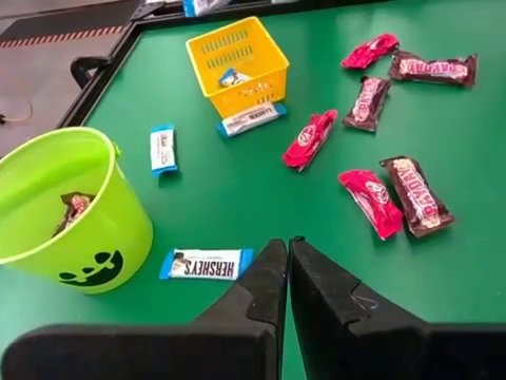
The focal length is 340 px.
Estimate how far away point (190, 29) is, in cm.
64.9
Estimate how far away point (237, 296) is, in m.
0.07
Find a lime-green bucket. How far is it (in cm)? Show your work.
Pixel: (13, 211)
Edges: (41, 276), (81, 128)
Apparent span = √((81 − 41)² + (276 − 128)²) = 153 px
True span ≈ 14.3 cm
Distance from the camera = focal length × true span / apparent span = 340 × 14.3 / 153 = 31.8 cm
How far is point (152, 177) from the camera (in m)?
0.44
